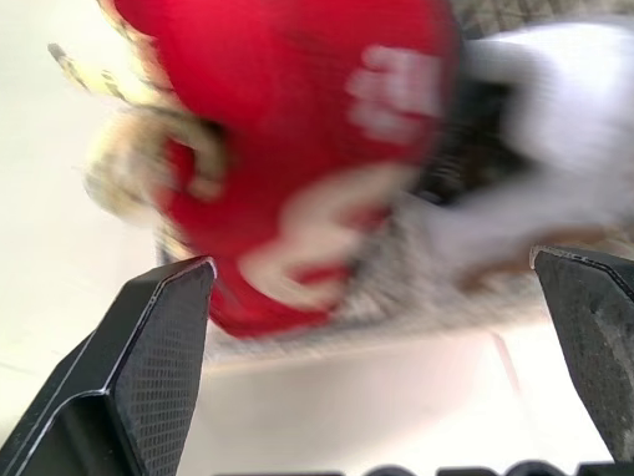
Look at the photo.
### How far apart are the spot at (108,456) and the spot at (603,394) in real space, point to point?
7.5 centimeters.

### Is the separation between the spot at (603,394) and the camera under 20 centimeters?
Yep.

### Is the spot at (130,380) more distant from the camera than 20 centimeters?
Nope.

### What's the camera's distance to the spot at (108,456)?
6.5 centimeters.

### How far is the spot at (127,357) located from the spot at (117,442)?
1.1 centimeters.

